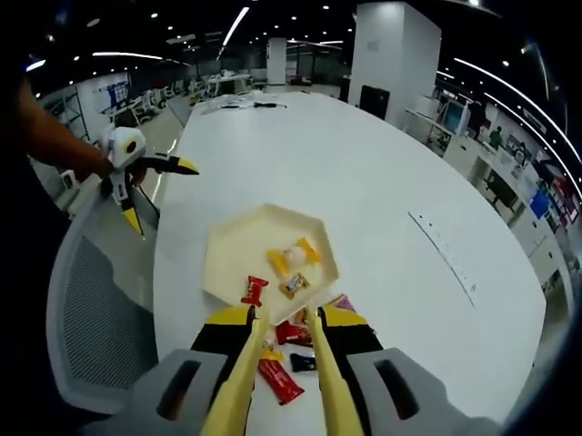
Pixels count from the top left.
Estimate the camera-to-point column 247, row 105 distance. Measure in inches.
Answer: Somewhere near 40.3 inches.
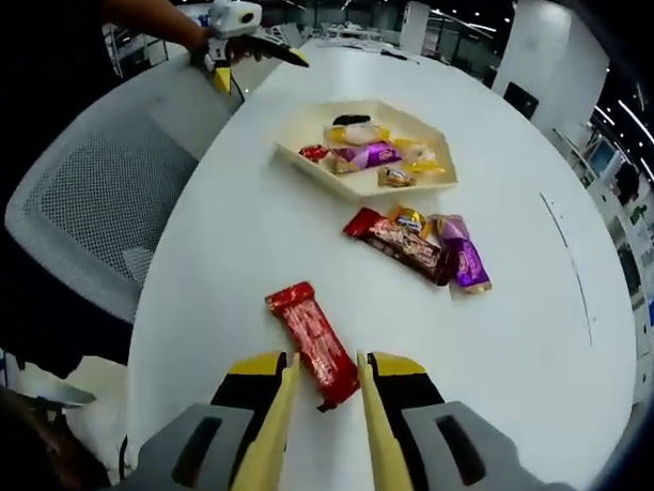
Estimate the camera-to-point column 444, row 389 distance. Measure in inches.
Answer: Somewhere near 5.0 inches.
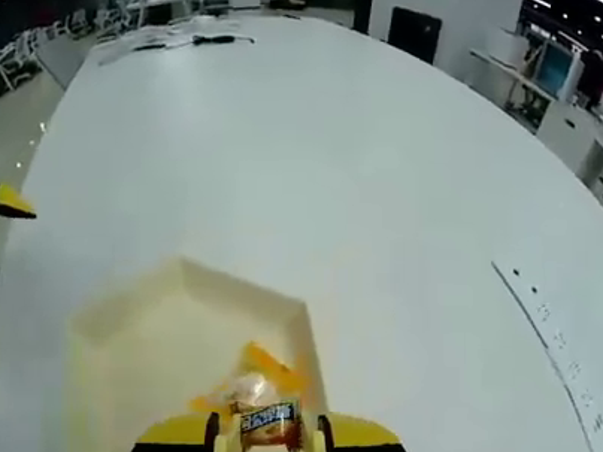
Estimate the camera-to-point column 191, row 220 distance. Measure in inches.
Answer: Somewhere near 13.1 inches.
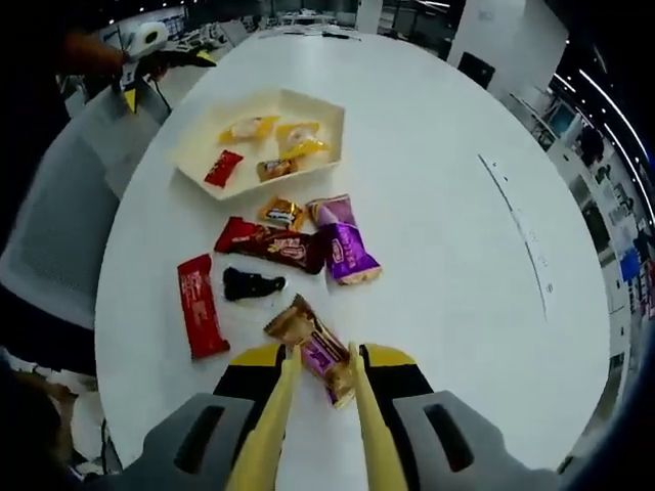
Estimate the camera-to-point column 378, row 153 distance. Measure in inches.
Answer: Somewhere near 9.8 inches.
